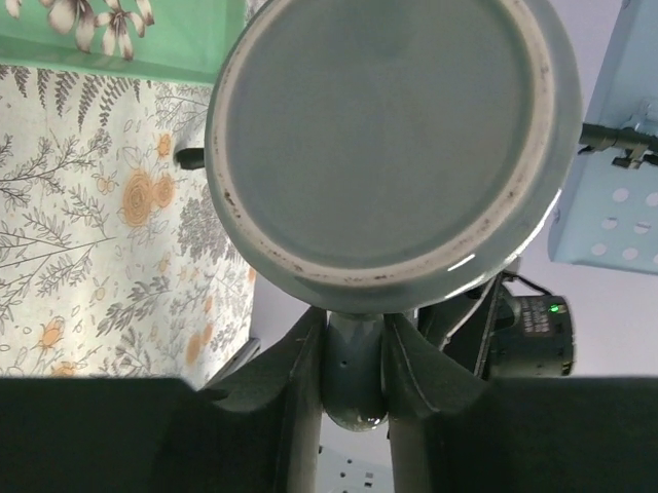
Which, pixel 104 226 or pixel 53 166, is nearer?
pixel 53 166

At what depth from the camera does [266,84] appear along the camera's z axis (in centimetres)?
12.0

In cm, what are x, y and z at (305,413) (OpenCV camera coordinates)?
(-0.5, 3.7, 9.8)

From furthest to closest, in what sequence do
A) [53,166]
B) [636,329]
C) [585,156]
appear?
[636,329] > [585,156] > [53,166]

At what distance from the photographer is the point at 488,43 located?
0.104 meters

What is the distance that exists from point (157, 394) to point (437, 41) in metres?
0.105

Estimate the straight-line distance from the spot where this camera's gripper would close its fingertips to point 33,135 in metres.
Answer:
0.206

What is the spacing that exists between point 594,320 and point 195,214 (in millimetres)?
664

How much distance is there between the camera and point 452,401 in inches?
2.63

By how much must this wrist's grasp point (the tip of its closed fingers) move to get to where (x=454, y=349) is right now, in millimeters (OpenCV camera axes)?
(52, 30, 61)

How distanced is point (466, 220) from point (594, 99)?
55.5 centimetres

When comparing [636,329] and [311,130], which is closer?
[311,130]

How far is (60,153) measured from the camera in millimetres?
266

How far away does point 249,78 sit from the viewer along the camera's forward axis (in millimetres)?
122

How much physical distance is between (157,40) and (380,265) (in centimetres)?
31.6

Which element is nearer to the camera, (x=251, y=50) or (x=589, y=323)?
(x=251, y=50)

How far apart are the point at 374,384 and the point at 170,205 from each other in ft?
1.093

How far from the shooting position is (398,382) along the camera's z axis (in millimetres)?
98

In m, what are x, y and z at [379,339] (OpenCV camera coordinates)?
(0.014, 0.026, 0.123)

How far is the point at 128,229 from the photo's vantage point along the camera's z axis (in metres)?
0.347

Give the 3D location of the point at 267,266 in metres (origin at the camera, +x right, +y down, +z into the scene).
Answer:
(-0.015, 0.005, 0.110)

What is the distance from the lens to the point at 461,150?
103 mm

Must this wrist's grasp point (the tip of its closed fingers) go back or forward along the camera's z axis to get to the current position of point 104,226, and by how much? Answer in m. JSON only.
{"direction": "forward", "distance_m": 0.169}

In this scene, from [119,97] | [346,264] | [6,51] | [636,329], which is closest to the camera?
[346,264]

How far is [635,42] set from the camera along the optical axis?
472mm

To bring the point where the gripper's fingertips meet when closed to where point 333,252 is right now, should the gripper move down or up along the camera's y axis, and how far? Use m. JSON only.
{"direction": "up", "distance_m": 0.019}

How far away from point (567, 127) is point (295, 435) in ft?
0.292
